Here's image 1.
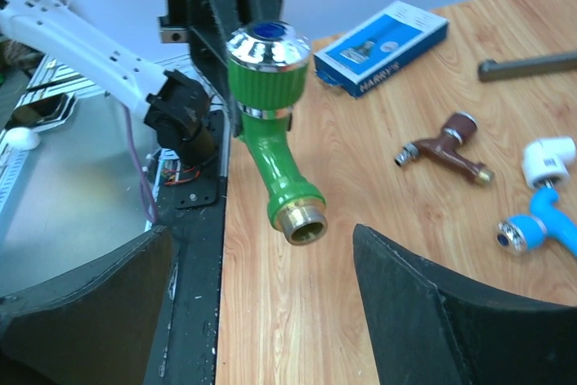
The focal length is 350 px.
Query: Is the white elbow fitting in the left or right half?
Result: right
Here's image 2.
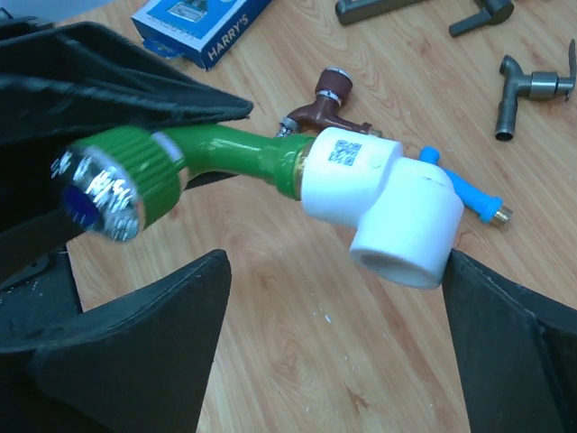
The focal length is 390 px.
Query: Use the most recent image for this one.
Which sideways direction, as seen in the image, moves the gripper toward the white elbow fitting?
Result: right
